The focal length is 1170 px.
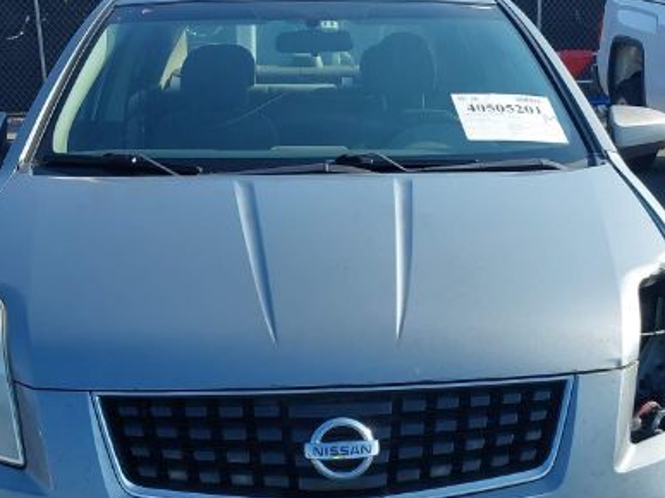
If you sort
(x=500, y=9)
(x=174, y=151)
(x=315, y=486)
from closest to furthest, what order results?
(x=315, y=486) < (x=174, y=151) < (x=500, y=9)

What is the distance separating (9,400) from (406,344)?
859 millimetres

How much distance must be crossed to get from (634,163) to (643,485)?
8622 millimetres

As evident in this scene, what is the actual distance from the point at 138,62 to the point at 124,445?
1959 mm

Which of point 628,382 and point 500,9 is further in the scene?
point 500,9

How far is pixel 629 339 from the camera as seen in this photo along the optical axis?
259 centimetres

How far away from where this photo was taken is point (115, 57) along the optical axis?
4125mm

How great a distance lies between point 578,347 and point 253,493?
771mm

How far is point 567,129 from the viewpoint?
3738 mm

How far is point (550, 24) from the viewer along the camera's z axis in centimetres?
1485

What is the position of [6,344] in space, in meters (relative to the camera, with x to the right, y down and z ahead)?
(-0.72, 0.21, 2.64)

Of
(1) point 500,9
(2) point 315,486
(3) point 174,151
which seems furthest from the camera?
(1) point 500,9

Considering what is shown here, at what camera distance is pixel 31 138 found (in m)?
3.70

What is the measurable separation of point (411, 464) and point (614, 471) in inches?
17.0

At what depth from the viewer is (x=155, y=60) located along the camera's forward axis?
13.4 feet

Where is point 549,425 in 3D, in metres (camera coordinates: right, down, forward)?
(0.46, 0.38, 2.46)

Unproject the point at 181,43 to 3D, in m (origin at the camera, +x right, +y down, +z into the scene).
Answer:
(-0.52, -0.70, 4.13)

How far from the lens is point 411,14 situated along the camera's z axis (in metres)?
4.26

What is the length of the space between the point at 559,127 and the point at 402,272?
1.20 m

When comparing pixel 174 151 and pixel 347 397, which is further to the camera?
pixel 174 151

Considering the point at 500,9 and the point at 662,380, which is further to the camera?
the point at 500,9

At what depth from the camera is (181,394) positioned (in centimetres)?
242

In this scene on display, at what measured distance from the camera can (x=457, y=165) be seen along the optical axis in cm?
348
